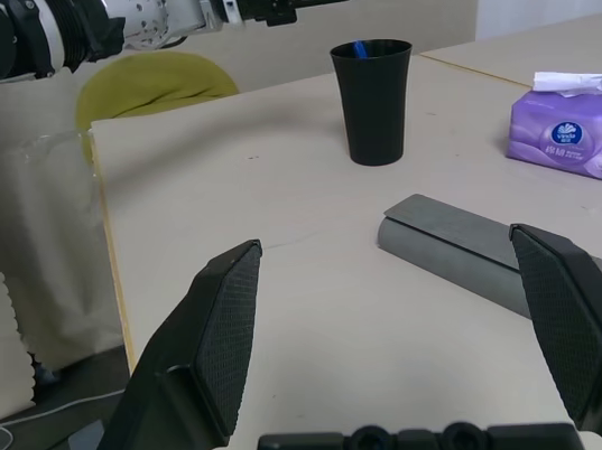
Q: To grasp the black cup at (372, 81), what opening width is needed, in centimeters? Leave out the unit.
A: 6.1
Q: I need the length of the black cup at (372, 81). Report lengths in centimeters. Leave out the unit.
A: 12.8
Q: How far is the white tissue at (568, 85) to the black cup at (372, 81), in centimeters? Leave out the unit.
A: 18.4
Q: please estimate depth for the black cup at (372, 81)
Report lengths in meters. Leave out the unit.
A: 0.404
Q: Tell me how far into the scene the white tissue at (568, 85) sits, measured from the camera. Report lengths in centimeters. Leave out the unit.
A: 41.0
